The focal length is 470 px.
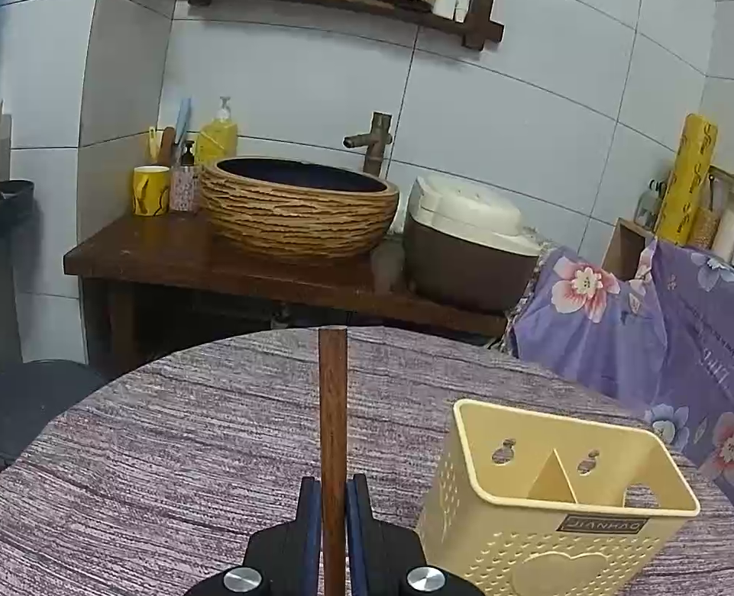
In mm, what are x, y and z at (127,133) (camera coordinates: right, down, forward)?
(-506, -379, 884)

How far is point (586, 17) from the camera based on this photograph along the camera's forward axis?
1013mm

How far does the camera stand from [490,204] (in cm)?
73.0

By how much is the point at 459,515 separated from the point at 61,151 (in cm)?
85.3

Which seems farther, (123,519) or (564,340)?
(564,340)

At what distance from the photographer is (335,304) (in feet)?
2.527

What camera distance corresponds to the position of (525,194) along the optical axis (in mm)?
1213

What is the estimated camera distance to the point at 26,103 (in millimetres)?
636

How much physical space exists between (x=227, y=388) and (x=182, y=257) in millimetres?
395

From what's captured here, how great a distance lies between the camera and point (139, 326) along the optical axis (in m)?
0.808

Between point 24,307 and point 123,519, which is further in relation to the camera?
point 24,307

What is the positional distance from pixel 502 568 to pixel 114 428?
1.099 feet

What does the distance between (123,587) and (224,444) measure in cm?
16.3

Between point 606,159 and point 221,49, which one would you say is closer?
point 221,49

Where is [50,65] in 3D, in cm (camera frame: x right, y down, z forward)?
(-54.1, -44.4, 61.8)

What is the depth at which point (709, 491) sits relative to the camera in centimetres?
43.7

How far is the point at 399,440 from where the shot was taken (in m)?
0.434

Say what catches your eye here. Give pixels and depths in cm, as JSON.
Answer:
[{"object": "round table", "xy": [150, 469], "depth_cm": 32.8}, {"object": "dark wooden chopstick", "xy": [331, 469], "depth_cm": 11.2}, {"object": "cream perforated utensil holder", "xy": [548, 523], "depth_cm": 18.2}]
